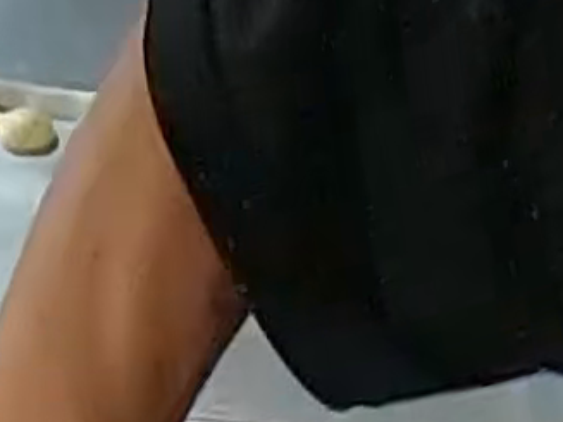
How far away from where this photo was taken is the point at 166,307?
33.5 cm

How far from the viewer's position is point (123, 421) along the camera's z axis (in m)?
0.332

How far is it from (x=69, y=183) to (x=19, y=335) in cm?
4.2

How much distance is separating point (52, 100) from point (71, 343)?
3.000ft

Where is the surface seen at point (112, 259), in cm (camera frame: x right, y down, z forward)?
(-4.5, 1.3, 32.4)

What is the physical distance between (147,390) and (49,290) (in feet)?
0.134

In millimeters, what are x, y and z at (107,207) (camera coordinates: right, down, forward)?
(-46, -1, 322)

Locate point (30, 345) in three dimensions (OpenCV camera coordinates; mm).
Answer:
(-66, 35, 320)

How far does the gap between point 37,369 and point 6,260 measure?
0.675 m

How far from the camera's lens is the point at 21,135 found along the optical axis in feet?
3.887

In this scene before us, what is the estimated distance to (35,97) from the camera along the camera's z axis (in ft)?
3.956

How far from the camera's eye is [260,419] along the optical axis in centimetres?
78.8

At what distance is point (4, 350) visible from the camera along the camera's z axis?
0.318 m

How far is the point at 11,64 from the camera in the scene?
1.626 m

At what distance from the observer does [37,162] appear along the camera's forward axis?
1122 mm

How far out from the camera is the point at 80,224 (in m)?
0.319
